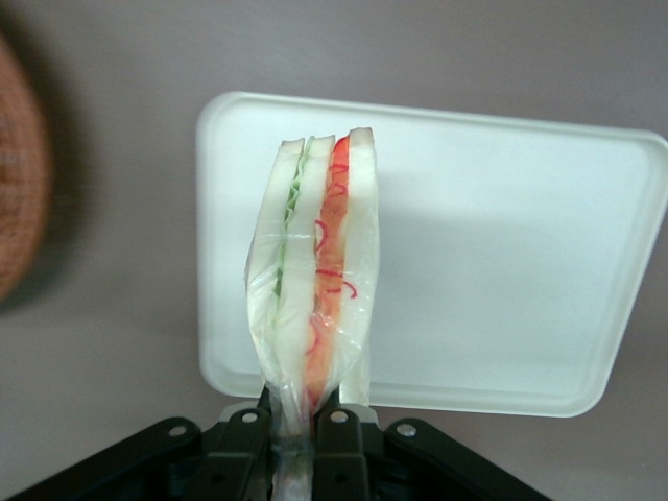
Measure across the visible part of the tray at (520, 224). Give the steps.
Real size: about 27.2 cm
Edges: (416, 407), (436, 111)
Size in pixels = sqrt((436 - 416)^2 + (407 - 111)^2) = 297 px
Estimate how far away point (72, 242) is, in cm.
34.1
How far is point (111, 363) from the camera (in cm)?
37.8
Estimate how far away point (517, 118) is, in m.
0.317
